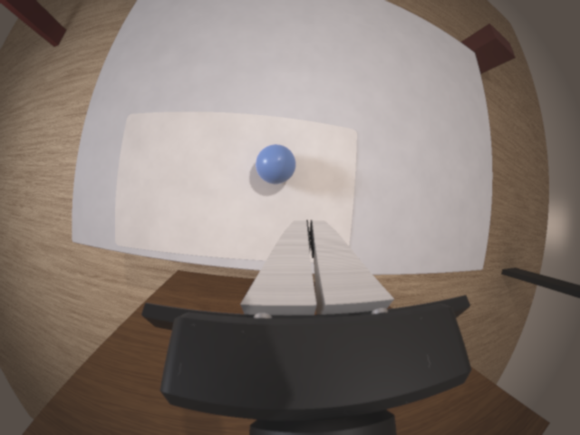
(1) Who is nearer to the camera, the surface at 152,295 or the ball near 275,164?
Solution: The closer one is the ball near 275,164.
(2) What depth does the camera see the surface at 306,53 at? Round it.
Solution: Approximately 39 centimeters.
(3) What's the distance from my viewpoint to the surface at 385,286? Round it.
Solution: I'd estimate 143 centimeters.
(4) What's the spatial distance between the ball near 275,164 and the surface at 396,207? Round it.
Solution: Straight line: 28 centimeters.
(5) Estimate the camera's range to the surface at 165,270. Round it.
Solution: 120 centimeters.
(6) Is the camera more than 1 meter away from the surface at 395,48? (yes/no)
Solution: no
